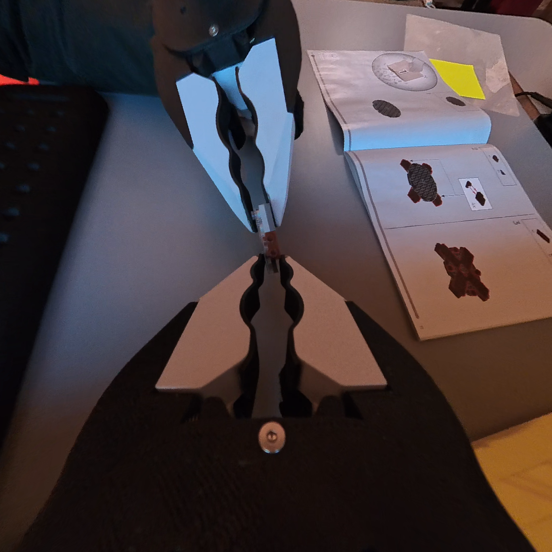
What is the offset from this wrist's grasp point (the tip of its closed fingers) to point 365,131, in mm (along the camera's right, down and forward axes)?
(96, -139, 91)

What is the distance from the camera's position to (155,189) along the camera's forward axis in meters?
0.206

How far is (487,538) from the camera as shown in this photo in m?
0.038

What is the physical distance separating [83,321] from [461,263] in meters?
0.299

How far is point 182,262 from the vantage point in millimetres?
182

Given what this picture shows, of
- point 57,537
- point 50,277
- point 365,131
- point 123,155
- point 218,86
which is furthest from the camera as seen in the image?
point 365,131

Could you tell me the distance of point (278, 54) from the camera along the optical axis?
5.17 inches

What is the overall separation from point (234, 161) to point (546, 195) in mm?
324

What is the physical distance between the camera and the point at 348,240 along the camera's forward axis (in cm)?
20.3

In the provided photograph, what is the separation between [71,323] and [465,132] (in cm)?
41.4

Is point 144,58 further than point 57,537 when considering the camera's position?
Yes

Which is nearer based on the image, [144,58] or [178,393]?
[178,393]

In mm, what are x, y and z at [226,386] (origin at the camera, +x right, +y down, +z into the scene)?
(-14, 32, 67)

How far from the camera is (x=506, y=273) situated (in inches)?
7.90

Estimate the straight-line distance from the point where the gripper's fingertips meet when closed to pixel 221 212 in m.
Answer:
0.080

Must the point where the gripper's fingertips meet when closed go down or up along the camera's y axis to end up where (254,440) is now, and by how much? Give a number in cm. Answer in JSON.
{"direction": "down", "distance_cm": 4.8}

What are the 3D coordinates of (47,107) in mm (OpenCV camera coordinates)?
(-202, -149, 205)

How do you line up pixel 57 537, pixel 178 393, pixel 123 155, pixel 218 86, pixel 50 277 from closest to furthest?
1. pixel 57 537
2. pixel 178 393
3. pixel 218 86
4. pixel 50 277
5. pixel 123 155

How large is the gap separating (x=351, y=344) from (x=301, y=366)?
0.062ft

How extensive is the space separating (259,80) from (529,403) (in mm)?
276

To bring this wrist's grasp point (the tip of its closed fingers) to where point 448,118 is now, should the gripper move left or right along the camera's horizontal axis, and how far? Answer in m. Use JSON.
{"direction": "right", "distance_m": 0.194}

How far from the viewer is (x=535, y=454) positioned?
0.110 metres

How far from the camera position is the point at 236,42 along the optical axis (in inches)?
5.39

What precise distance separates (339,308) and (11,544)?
7.83 inches

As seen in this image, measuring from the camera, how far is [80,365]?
0.487 ft

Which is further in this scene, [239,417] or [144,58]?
[144,58]

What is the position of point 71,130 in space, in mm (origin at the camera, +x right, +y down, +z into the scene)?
(-177, -126, 200)
